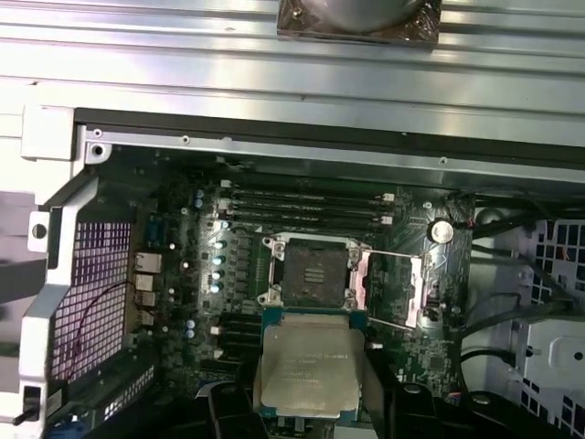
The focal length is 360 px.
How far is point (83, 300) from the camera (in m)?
0.246
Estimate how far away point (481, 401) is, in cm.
10.6
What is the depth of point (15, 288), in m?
0.288
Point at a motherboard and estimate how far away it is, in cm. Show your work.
Pixel: (242, 241)
Endpoints: (136, 275), (464, 301)
Size in the image = sqrt((464 - 136)^2 + (301 - 275)^2) = 329 px
Physical size: about 30.3 cm
Distance from the camera = focal length * physical size / size in the image = 360 * 30.3 / 329 = 33.2 cm
